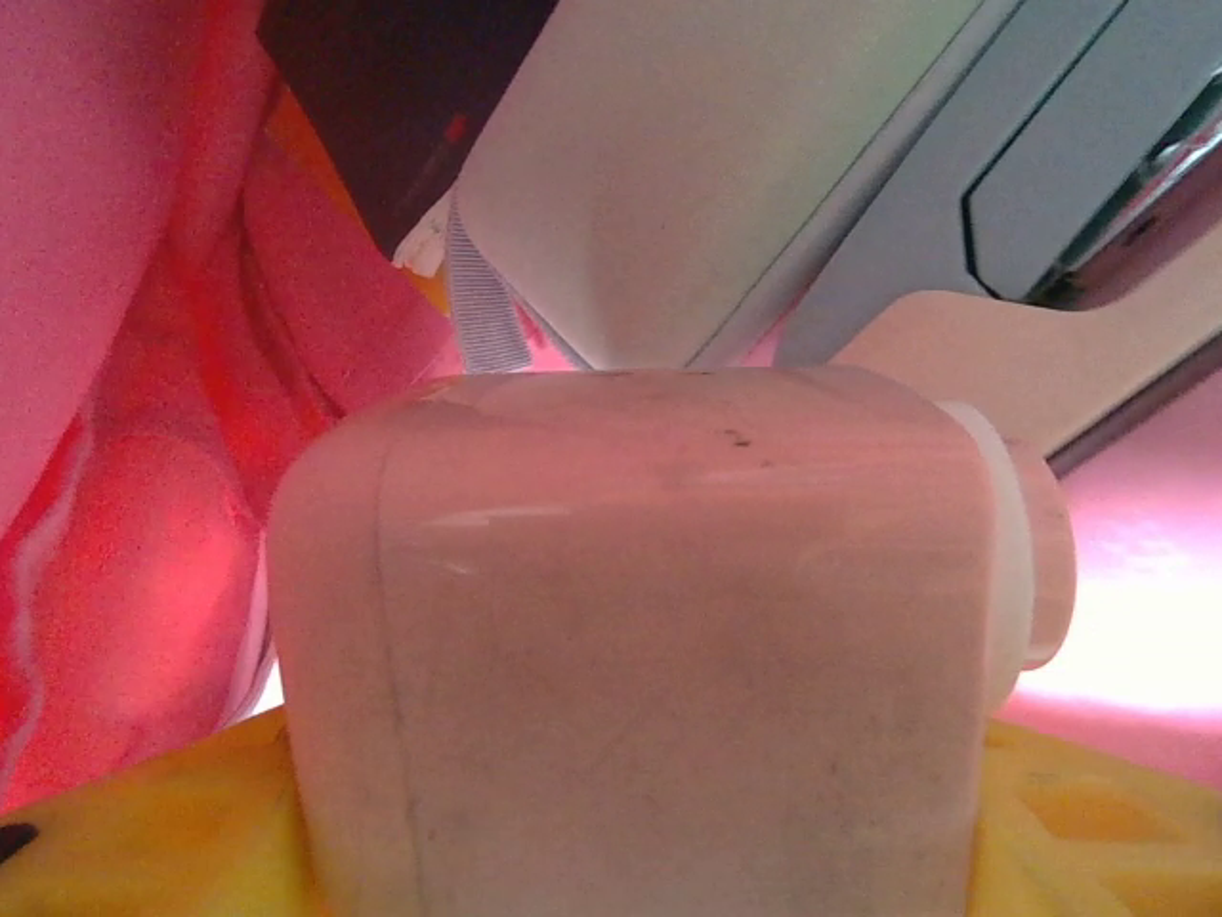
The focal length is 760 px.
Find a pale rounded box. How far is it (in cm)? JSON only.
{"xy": [650, 631], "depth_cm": 5.9}
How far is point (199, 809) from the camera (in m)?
0.066
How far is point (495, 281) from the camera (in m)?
0.182
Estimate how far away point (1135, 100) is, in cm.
11.0
